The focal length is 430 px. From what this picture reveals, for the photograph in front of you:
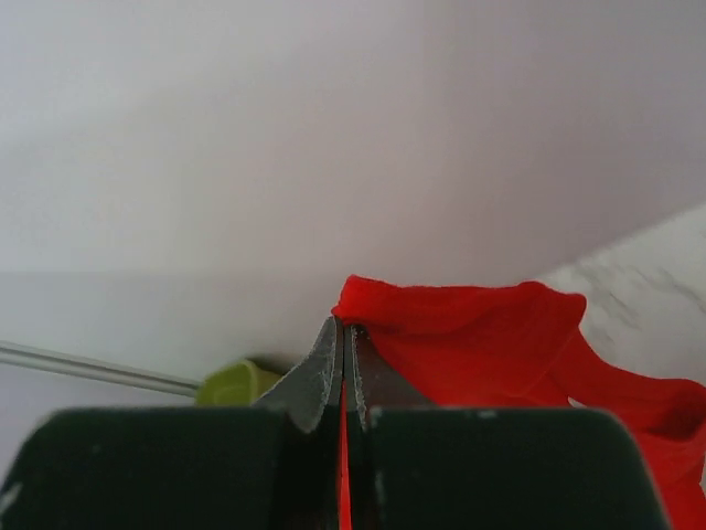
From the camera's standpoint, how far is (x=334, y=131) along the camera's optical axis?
0.38m

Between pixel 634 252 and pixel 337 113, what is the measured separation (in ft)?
1.27

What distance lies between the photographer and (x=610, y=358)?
0.48m

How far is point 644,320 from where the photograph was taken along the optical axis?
0.47 m

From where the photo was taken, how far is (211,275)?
0.57m

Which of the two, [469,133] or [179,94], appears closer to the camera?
[179,94]

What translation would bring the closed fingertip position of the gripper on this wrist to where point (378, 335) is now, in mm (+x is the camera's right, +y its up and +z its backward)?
(12, -4, -4)

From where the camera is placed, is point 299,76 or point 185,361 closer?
point 299,76

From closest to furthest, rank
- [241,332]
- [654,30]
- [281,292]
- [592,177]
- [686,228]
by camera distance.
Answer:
1. [654,30]
2. [592,177]
3. [686,228]
4. [281,292]
5. [241,332]

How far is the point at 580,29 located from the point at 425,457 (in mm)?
361

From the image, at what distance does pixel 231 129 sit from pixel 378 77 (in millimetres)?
135

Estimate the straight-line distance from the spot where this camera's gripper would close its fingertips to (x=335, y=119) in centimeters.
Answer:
26.0

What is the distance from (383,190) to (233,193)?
153mm

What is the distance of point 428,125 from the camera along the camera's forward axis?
14.59 inches

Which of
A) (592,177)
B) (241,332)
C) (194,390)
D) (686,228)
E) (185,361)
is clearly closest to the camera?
(592,177)

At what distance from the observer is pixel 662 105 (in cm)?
35.7

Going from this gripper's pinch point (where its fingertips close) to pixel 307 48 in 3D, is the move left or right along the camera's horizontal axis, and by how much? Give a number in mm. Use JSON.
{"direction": "left", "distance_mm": 30}

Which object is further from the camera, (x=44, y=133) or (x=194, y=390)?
(x=194, y=390)

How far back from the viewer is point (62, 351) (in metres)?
0.79

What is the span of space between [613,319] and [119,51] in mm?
548

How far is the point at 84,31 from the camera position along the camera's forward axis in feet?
0.98

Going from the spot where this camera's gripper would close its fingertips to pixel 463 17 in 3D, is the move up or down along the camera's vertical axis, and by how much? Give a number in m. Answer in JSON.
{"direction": "up", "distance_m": 0.191}

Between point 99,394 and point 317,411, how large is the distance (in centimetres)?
92.1

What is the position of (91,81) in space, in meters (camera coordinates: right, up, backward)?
(-0.202, 0.144, -0.332)

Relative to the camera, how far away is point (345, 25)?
0.30m

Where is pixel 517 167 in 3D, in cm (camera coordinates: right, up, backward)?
(16.1, 9.5, -41.5)

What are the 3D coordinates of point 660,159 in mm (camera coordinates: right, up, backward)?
(295, 102, -407)
